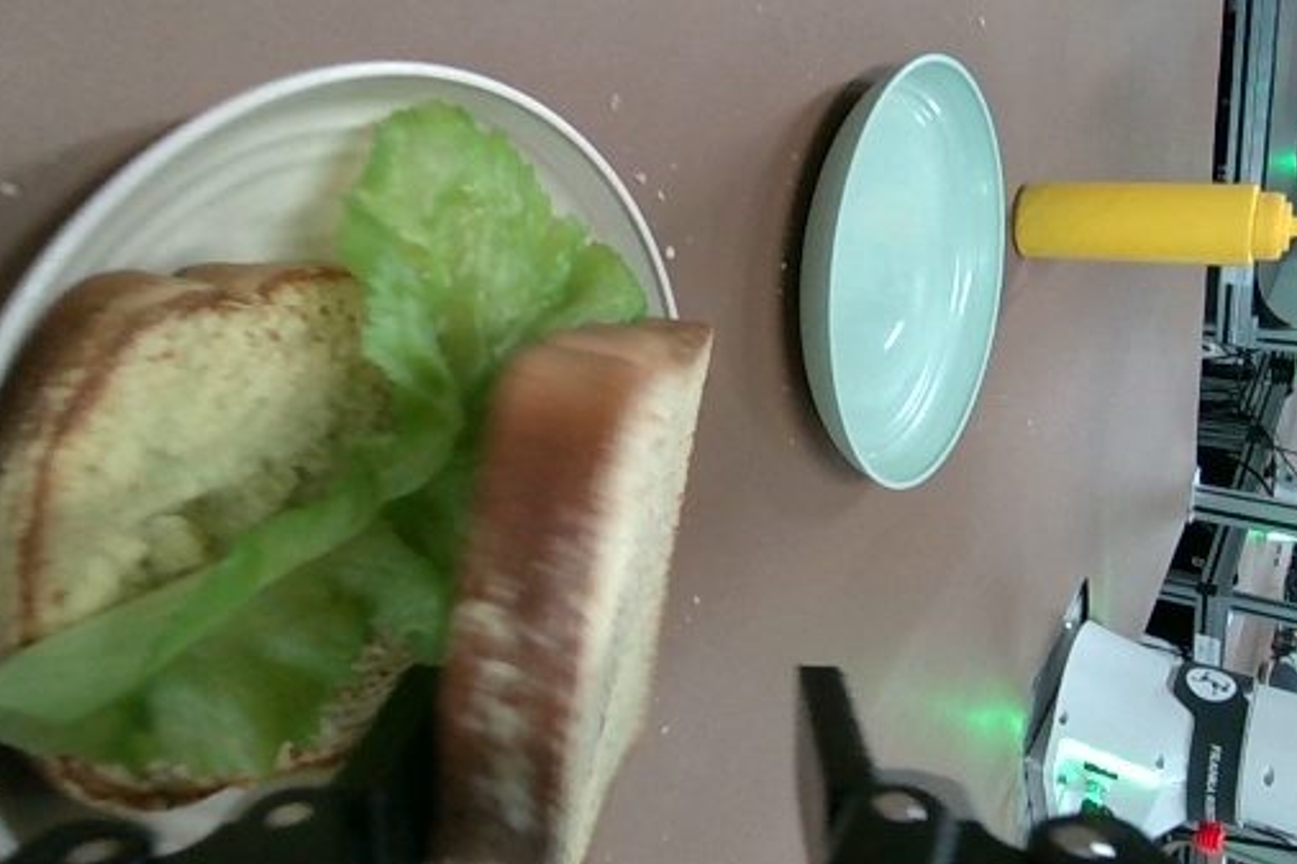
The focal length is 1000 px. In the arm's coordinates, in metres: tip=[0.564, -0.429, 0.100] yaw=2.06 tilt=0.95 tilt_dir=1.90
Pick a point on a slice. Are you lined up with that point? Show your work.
Slice: at (590, 424)
Spot straight below the gripper: (375, 607)
Error right in the picture ≈ -0.011 m, ignoring height (the point only appears right of the landing spot because of the viewpoint)
Error up in the picture ≈ 0.054 m
Picture right, in the arm's axes = (cos(yaw), sin(yaw)) = (cos(2.06), sin(2.06)) = (-0.470, 0.883)
Picture up, in the arm's axes = (-sin(yaw), cos(yaw)) = (-0.883, -0.470)
Move = error right × picture right + error up × picture up = -0.011 × (-0.470, 0.883) + 0.054 × (-0.883, -0.470) = (-0.043, -0.035) m
Goal = tip + move = (0.564, -0.429) + (-0.043, -0.035) = (0.521, -0.464) m
Length of the move = √((-0.043)² + (-0.035)²) = 0.055 m
Lined up (within 0.02 m)? 0.055 ≥ 0.02, so no
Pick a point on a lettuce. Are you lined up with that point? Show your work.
Lettuce: at (208, 672)
Spot straight below the gripper: (375, 607)
Error right in the picture ≈ -0.031 m
Error up in the picture ≈ -0.001 m
Picture right, in the arm's axes = (cos(yaw), sin(yaw)) = (cos(2.06), sin(2.06)) = (-0.470, 0.883)
Picture up, in the arm's axes = (-sin(yaw), cos(yaw)) = (-0.883, -0.470)
Move = error right × picture right + error up × picture up = -0.031 × (-0.470, 0.883) + (-0.001) × (-0.883, -0.470) = (0.015, -0.027) m
Goal = tip + move = (0.564, -0.429) + (0.015, -0.027) = (0.579, -0.456) m
Length of the move = √(0.015² + (-0.027)²) = 0.031 m
Lined up (within 0.02 m)? 0.031 ≥ 0.02, so no
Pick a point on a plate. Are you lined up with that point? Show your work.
Plate: at (903, 237)
Spot straight below the gripper: (375, 607)
Error right in the picture ≈ 0.342 m
Error up in the picture ≈ 0.036 m
Picture right, in the arm's axes = (cos(yaw), sin(yaw)) = (cos(2.06), sin(2.06)) = (-0.470, 0.883)
Picture up, in the arm's axes = (-sin(yaw), cos(yaw)) = (-0.883, -0.470)
Move = error right × picture right + error up × picture up = 0.342 × (-0.470, 0.883) + 0.036 × (-0.883, -0.470) = (-0.193, 0.285) m
Goal = tip + move = (0.564, -0.429) + (-0.193, 0.285) = (0.371, -0.144) m
Length of the move = √((-0.193)² + 0.285²) = 0.344 m
Lined up (within 0.02 m)? 0.344 ≥ 0.02, so no
